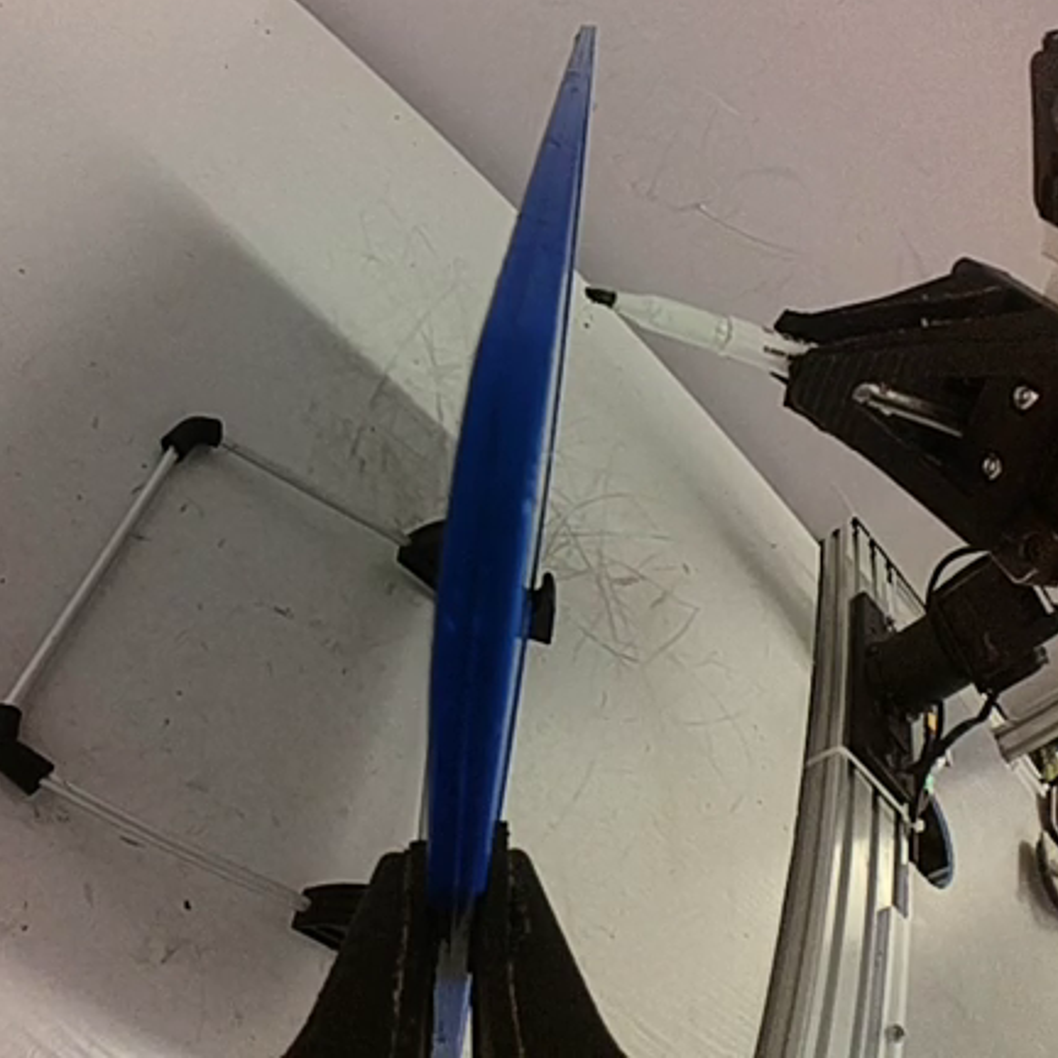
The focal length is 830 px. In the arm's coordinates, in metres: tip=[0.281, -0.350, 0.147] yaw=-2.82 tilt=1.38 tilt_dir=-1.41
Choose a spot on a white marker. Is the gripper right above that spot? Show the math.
White marker: at (731, 336)
Going straight down, the gripper lands at: (114, 1006)
Offset right in the picture ≈ 0.052 m
Offset up in the picture ≈ 0.127 m
Picture right, in the arm's axes = (cos(yaw), sin(yaw)) = (cos(-2.82), sin(-2.82)) = (-0.949, -0.316)
Picture up, in the arm's axes = (-sin(yaw), cos(yaw)) = (0.316, -0.949)
Move = offset right · picture right + offset up · picture up = 0.052 · (-0.949, -0.316) + 0.127 · (0.316, -0.949) = (-0.009, -0.137) m
Goal = tip + move = (0.281, -0.350) + (-0.009, -0.137) = (0.272, -0.487) m
Distance to move = √((-0.009)² + (-0.137)²) = 0.137 m
Lined up (within 0.02 m)? 0.137 ≥ 0.02, so no
